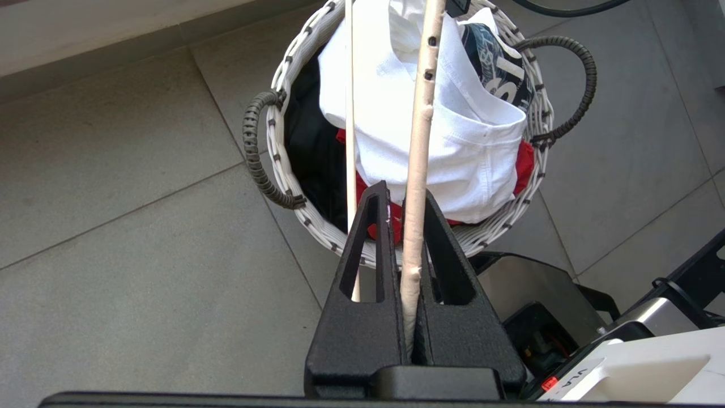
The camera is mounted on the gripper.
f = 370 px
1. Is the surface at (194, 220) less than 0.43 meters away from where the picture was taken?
no
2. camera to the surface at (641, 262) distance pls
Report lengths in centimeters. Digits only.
101.1
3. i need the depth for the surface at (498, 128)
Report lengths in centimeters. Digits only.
35.9
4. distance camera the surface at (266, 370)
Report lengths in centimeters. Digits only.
71.0
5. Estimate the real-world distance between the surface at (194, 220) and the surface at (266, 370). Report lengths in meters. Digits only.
0.315
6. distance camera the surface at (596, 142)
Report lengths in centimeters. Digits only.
96.3
